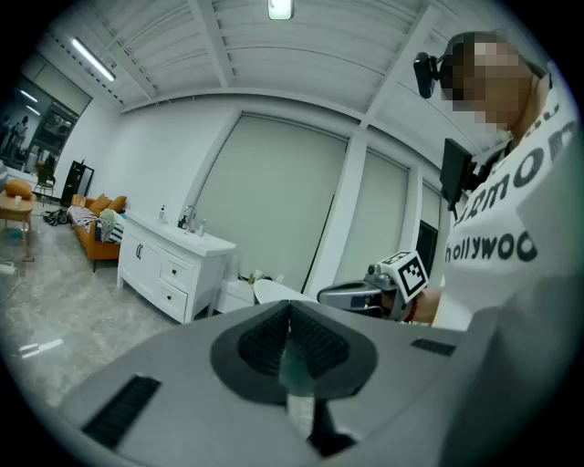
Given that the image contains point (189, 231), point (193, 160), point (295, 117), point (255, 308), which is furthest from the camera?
point (295, 117)

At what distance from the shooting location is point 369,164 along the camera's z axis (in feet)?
5.22

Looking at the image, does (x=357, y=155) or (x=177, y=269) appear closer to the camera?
(x=177, y=269)

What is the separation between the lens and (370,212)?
1540 mm

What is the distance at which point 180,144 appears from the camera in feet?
4.52

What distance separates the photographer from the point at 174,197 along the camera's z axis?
52.22 inches

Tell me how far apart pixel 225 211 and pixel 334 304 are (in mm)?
1603

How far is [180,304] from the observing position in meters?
0.79

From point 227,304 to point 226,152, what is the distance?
6.013 feet

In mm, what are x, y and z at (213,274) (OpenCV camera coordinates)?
(-673, 363, 1102)

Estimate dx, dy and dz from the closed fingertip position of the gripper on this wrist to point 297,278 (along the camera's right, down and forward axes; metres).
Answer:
(0.073, 0.466, 1.412)

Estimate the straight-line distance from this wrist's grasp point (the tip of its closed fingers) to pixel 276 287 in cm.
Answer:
97.5

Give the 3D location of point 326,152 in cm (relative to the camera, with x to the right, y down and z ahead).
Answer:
(47.0, -104.8, 159.9)

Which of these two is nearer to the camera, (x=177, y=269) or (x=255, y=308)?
(x=255, y=308)

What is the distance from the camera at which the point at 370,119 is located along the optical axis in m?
1.26

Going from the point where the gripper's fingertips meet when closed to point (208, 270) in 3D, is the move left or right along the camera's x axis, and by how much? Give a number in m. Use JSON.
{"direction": "left", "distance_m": 0.635}

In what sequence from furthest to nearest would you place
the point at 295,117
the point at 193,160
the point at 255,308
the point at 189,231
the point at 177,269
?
1. the point at 295,117
2. the point at 193,160
3. the point at 189,231
4. the point at 177,269
5. the point at 255,308

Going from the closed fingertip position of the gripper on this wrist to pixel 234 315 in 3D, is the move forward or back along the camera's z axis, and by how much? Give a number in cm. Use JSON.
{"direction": "back", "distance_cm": 3.2}

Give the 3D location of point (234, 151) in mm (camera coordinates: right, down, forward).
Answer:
(-729, -1067, 1566)

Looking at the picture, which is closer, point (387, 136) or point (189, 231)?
point (189, 231)

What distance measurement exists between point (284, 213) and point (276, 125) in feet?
4.21

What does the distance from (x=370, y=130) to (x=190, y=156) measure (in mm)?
2386

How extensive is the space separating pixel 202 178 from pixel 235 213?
0.65 m

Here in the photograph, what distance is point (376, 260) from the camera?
1495 mm

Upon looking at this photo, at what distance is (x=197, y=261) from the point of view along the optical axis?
0.81 meters

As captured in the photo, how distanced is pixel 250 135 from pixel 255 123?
0.760 feet

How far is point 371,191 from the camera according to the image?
5.125 ft
